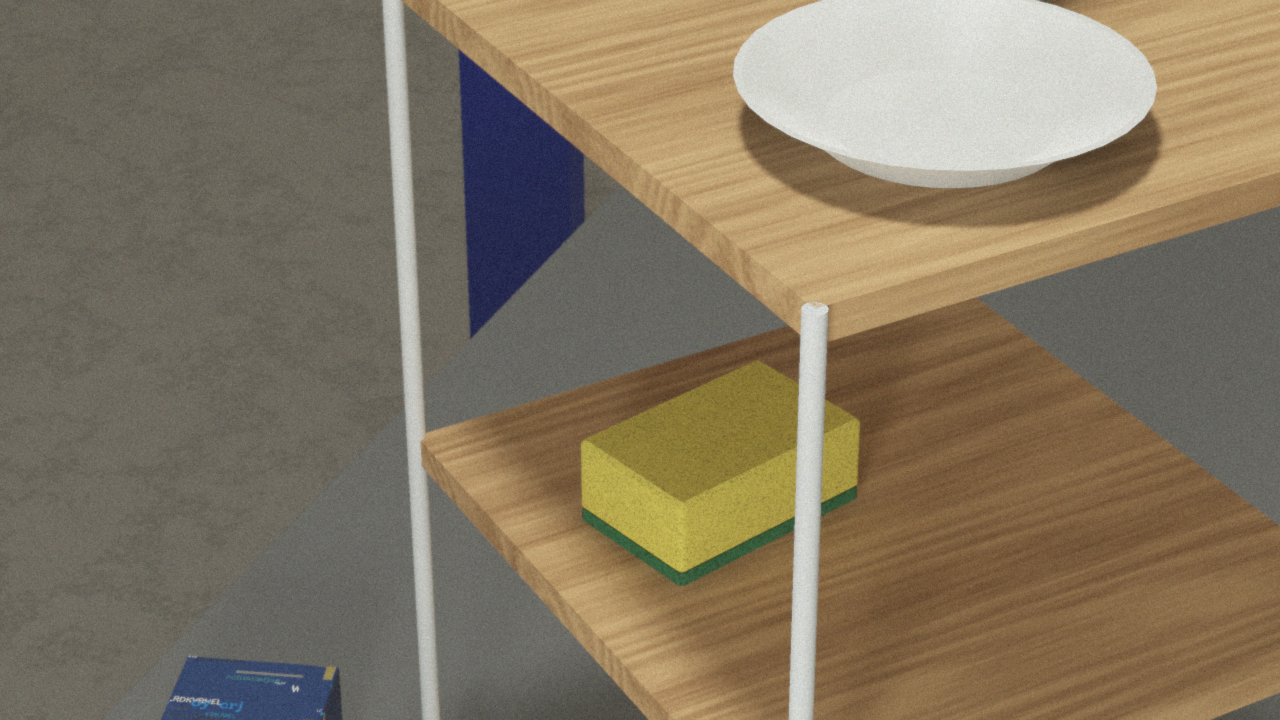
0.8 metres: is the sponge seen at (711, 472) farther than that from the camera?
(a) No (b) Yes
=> (b)
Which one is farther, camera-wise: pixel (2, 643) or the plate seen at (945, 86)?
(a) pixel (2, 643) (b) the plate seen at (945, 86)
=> (a)
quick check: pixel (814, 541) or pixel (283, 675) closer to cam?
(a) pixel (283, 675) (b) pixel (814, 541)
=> (b)
